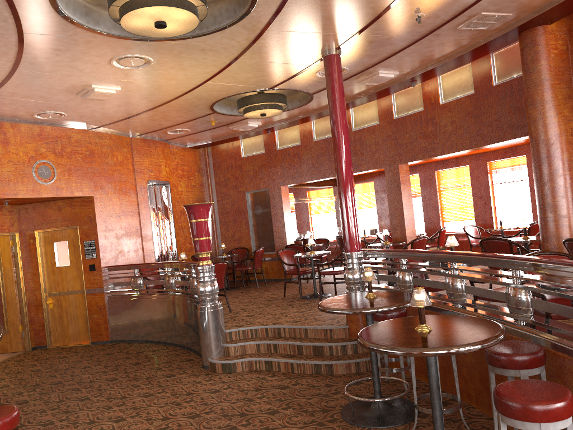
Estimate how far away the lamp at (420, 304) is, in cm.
295.2
